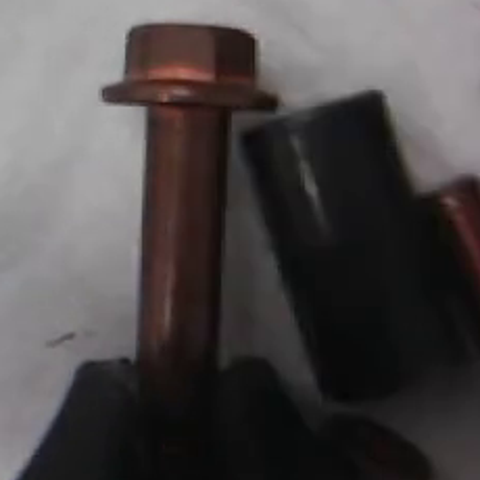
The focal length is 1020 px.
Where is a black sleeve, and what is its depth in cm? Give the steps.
Location: (343, 249)
Edges: (308, 106), (396, 389)
Size in the image = √((396 - 308)² + (389 - 106)²) = 296 px
Physical size ≈ 3.4 cm
Depth = focal length × physical size / size in the image = 1020 × 3.4 / 296 = 11.7 cm
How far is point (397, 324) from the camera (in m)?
0.116
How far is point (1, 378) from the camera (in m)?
0.138
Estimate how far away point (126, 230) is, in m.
0.133
